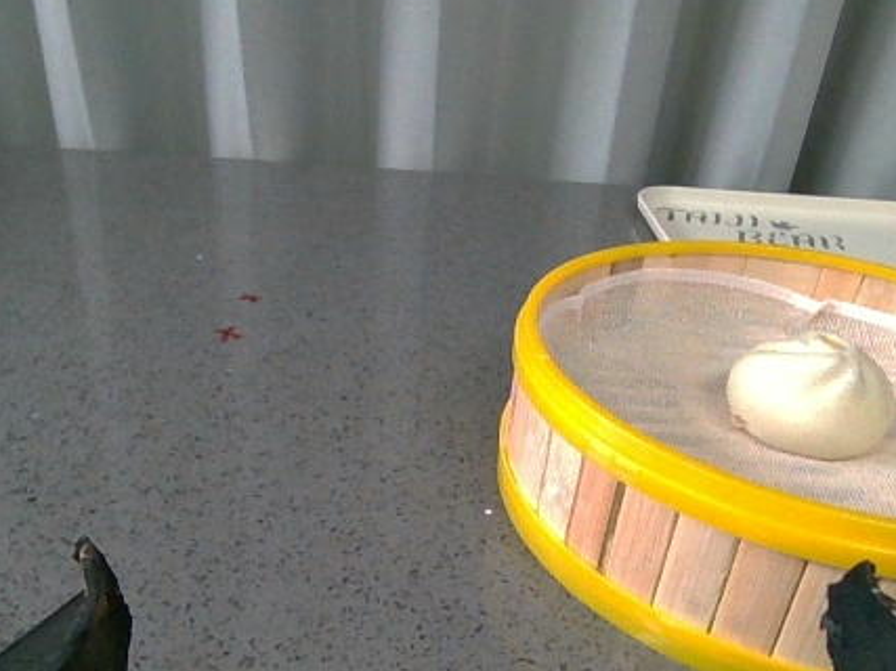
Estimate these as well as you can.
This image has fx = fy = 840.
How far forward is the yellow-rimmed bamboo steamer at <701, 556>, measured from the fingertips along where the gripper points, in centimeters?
11.0
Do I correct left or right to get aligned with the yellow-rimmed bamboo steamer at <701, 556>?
right
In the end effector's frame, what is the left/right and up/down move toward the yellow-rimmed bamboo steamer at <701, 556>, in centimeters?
7.8 right; 8.0 down
